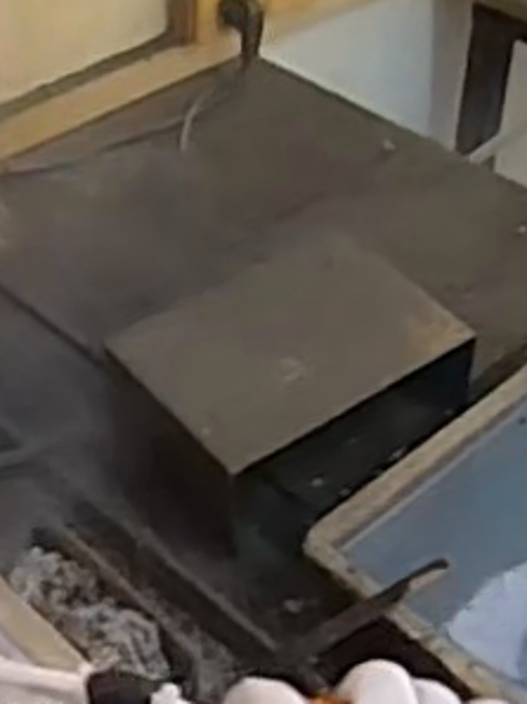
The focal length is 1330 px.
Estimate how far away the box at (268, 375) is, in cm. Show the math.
Edge pixels: (186, 479), (440, 303)
True span ≈ 20.9 cm
Span in the image = √((440 − 186)² + (479 − 303)²) = 309 px
Distance = focal length × true span ÷ span in the image = 1330 × 20.9 ÷ 309 = 90.0 cm
